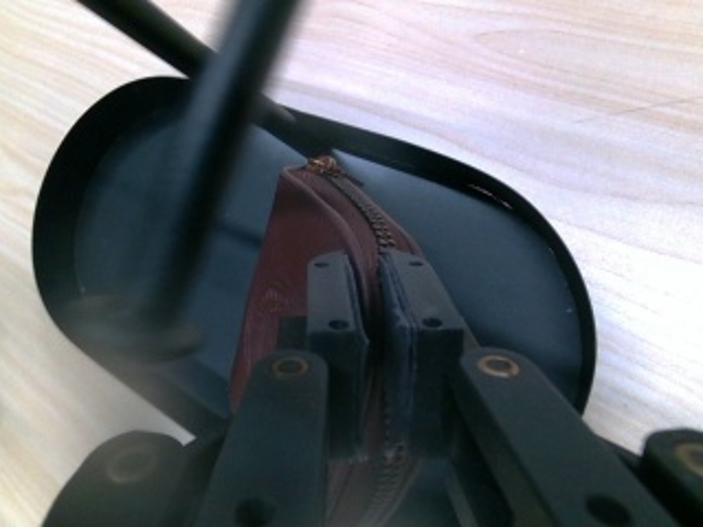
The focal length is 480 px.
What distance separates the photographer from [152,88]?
25.7 centimetres

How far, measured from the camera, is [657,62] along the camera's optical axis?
19.6 centimetres

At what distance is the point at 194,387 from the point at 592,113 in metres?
0.224

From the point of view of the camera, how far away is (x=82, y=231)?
0.948ft

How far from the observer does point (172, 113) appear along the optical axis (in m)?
0.277

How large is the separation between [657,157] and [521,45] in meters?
0.074

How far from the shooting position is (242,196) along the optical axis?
0.822 ft

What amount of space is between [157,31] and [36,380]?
9.77 inches

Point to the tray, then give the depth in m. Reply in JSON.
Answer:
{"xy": [528, 286], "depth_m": 0.196}

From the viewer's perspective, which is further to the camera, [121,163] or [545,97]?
[121,163]

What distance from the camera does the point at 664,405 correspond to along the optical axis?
178mm

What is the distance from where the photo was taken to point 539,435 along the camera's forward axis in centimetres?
5.8

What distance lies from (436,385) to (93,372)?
0.254 meters

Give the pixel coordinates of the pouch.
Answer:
[297, 253]

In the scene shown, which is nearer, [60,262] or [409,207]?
[409,207]

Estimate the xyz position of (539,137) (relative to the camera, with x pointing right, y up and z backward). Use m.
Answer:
(0.079, 0.053, -0.206)

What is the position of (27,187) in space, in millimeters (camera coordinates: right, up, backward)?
(-225, 53, -316)

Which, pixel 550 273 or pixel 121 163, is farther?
pixel 121 163

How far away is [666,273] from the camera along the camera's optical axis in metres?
0.184
